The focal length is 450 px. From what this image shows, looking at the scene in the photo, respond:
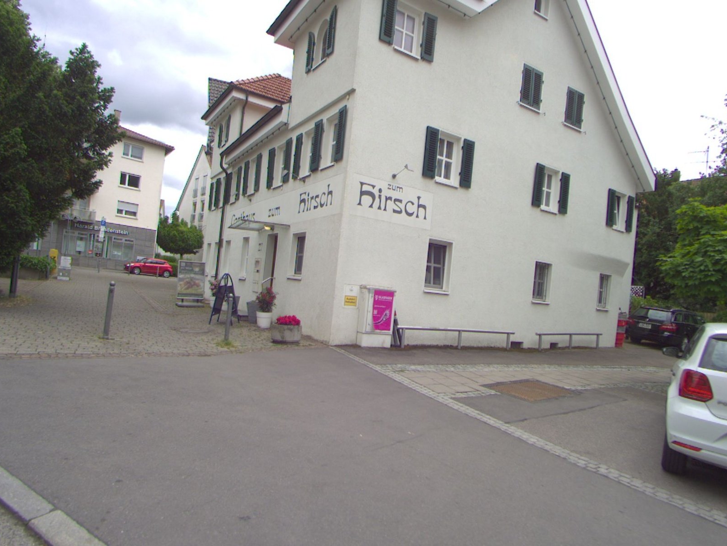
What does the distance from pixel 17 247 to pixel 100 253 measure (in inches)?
1351

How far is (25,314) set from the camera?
867cm

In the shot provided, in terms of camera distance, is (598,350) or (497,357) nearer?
(497,357)

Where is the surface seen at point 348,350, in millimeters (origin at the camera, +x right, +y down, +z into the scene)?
(-291, 1488, 8935)

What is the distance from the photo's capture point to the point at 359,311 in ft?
31.6

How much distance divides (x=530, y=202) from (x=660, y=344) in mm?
10740

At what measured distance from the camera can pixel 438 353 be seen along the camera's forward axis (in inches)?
388

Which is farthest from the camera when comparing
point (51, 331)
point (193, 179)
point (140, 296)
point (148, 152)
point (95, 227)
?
point (193, 179)

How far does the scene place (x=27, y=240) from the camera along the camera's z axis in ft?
33.3

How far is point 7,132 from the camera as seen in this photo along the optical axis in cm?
852

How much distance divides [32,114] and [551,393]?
10.9m

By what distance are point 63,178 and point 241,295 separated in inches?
262

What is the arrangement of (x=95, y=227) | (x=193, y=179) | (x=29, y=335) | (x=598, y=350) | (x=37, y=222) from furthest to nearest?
(x=193, y=179) > (x=95, y=227) > (x=598, y=350) > (x=37, y=222) > (x=29, y=335)

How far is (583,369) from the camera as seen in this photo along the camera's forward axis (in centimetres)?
1012

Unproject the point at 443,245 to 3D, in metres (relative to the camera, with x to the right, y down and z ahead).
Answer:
(1.97, -0.63, 11.00)

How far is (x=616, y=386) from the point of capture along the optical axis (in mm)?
8379

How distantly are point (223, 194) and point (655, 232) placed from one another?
23.4 meters

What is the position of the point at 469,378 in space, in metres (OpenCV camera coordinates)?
(1.81, 1.75, 7.62)

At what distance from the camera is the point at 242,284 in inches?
591

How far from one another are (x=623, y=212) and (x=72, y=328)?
1556 centimetres

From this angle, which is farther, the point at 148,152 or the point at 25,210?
the point at 148,152

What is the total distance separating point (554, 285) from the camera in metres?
12.9

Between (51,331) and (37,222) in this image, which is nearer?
(51,331)
